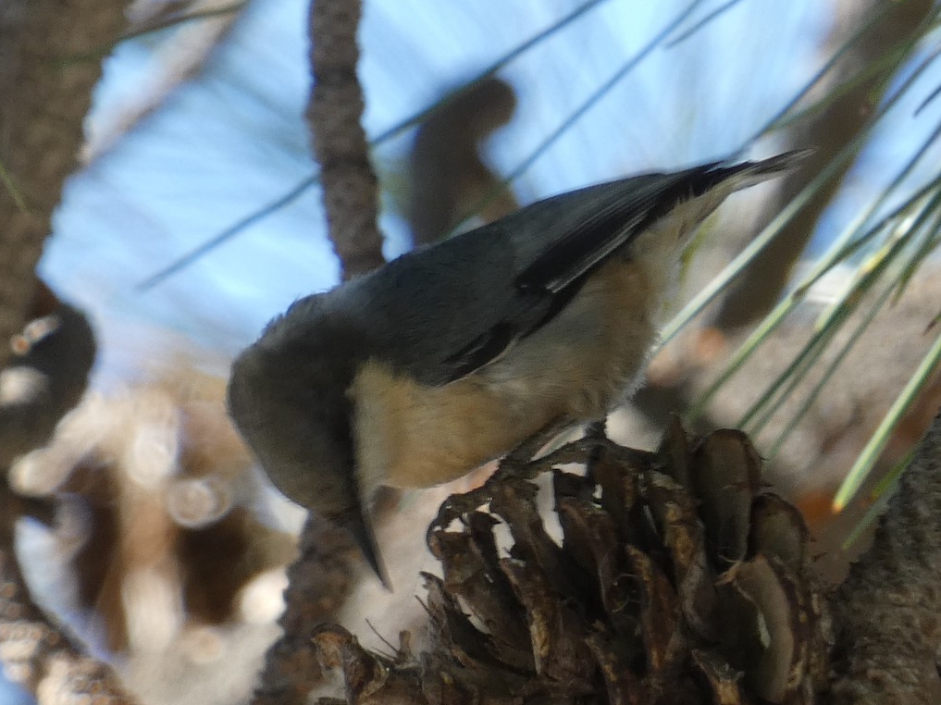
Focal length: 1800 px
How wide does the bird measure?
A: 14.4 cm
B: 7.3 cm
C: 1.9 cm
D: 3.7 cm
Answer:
D
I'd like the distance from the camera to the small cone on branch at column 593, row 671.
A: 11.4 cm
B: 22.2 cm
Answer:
B
